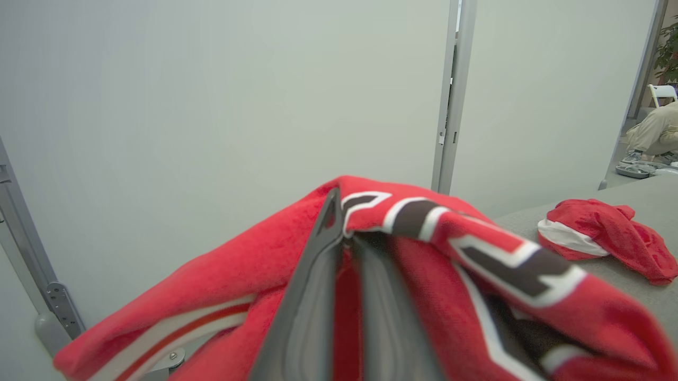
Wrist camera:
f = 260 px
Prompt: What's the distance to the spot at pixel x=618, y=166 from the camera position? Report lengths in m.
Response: 1.818 meters

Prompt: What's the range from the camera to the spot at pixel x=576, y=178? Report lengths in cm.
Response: 104.3 centimeters

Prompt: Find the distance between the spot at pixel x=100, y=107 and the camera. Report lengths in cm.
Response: 49.6 centimeters

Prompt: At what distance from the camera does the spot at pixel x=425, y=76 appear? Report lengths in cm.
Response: 68.5 centimeters

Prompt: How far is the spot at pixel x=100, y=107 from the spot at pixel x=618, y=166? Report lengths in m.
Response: 2.889 meters

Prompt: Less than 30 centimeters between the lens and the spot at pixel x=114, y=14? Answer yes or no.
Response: No

